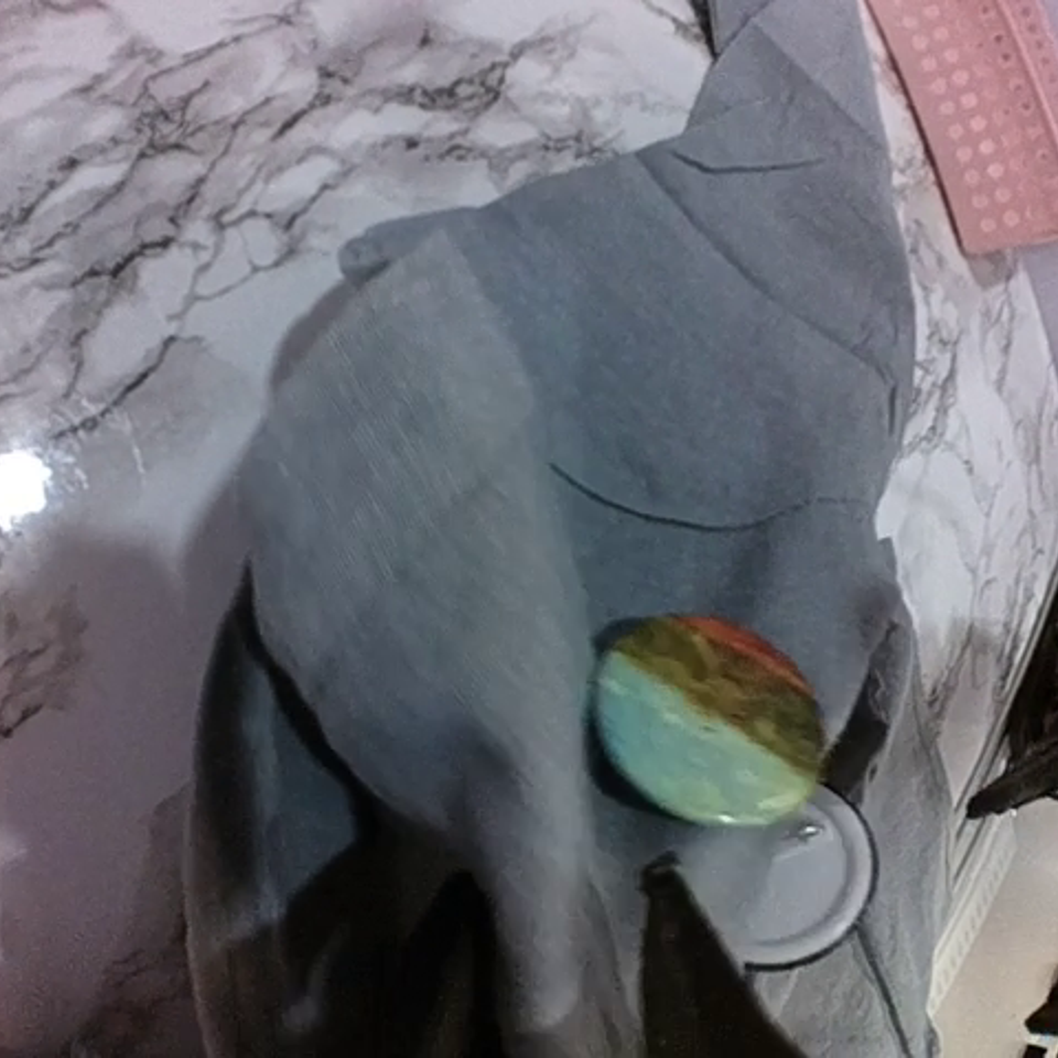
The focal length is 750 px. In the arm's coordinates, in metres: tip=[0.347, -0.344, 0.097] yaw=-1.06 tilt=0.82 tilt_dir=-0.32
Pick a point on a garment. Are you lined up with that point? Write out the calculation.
Garment: pixel (600, 397)
Spot straight below the gripper: (366, 794)
Gap right in the image ≈ 0.069 m
Gap up in the image ≈ 0.093 m
Image right, in the arm's axes = (cos(yaw), sin(yaw)) = (cos(-1.06), sin(-1.06)) = (0.489, -0.872)
Image up, in the arm's axes = (-sin(yaw), cos(yaw)) = (0.872, 0.489)
Move = gap right · image right + gap up · image up = 0.069 · (0.489, -0.872) + 0.093 · (0.872, 0.489) = (0.115, -0.015) m
Goal = tip + move = (0.347, -0.344) + (0.115, -0.015) = (0.462, -0.359) m
Distance to move = √(0.115² + (-0.015)²) = 0.116 m
Lined up (within 0.02 m)? 0.116 ≥ 0.02, so no
